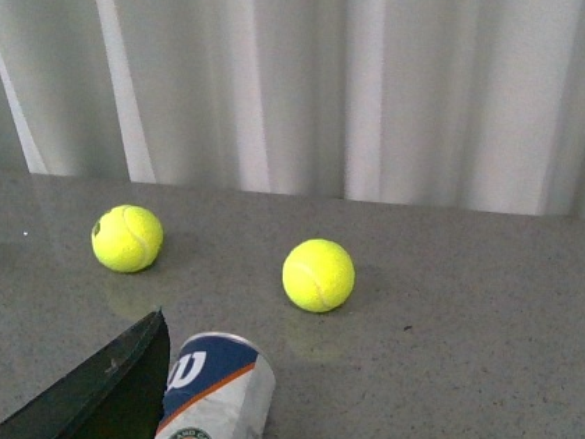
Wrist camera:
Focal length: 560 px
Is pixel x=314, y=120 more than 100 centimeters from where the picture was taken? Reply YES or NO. NO
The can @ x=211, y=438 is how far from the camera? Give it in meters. 0.336 meters
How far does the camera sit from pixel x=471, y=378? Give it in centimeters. 45.2 centimeters
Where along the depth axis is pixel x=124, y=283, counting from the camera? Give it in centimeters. 57.6 centimeters
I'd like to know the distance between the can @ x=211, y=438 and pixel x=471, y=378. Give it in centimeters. 22.8 centimeters
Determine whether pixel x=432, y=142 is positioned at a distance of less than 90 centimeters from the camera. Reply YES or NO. YES
